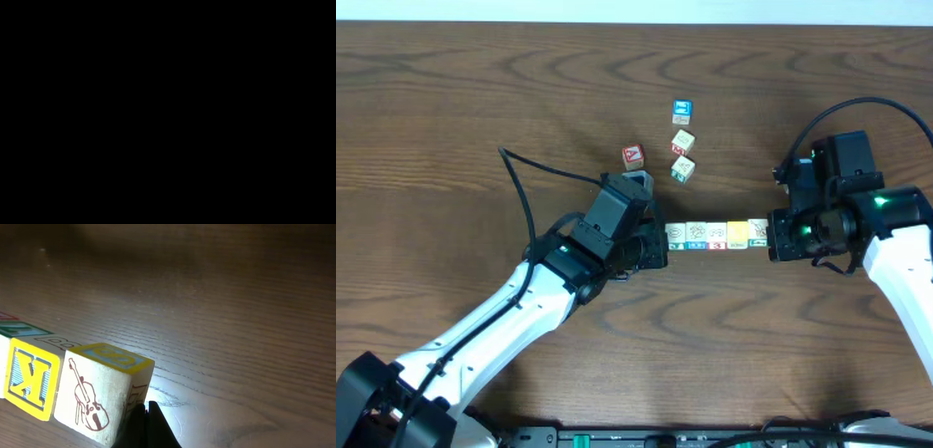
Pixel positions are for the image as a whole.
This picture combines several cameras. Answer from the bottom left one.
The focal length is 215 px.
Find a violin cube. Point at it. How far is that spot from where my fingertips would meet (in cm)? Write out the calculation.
Where the fingertips would meet: pixel (140, 420), depth ~ 9.5 cm
Violin cube: pixel (96, 396), depth ~ 8.2 cm
Ahead = object depth - fingertip depth = 8.2 - 9.5 = -1.3 cm
Right of the fingertips ~ -1.6 cm
Down from the fingertips ~ -1.4 cm
Distance = sqrt(ahead**2 + right**2 + down**2) = sqrt((-1.3)**2 + (-1.6)**2 + (-1.4)**2) = 2.5 cm
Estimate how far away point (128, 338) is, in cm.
22.3
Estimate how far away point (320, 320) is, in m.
0.178
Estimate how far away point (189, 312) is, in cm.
20.3
